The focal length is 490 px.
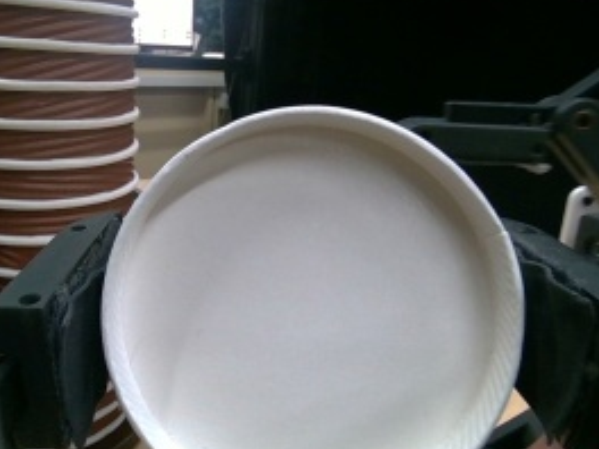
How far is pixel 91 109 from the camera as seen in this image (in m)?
0.19

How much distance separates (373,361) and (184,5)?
2.27 m

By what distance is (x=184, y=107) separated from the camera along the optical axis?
192.5 centimetres

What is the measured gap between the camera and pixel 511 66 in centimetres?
117.4

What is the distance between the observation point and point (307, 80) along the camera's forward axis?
5.473 ft

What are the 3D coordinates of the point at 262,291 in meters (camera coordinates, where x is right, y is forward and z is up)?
(-0.007, 0.092, -0.013)

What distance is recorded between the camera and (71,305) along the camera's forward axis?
75 millimetres

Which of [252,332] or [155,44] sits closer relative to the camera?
[252,332]

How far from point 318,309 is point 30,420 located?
0.171 ft

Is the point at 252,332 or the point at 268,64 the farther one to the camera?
the point at 268,64

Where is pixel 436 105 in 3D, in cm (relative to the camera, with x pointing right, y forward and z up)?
(35.1, 133.2, 30.9)

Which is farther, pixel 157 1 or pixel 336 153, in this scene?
pixel 157 1

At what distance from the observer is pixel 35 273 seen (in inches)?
2.98

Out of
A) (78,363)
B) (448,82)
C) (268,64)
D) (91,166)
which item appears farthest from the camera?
(268,64)

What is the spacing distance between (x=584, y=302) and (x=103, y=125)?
177 mm

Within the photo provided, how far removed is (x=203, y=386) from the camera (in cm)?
8.9

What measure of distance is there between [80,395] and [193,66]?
6.167 ft

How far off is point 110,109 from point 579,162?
166 millimetres

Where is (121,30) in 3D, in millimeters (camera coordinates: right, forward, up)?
(-73, 197, 80)

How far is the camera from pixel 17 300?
6.8cm

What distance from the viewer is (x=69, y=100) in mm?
182

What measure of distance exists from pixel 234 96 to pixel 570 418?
1741 mm

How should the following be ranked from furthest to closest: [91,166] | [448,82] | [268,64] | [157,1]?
[157,1] → [268,64] → [448,82] → [91,166]
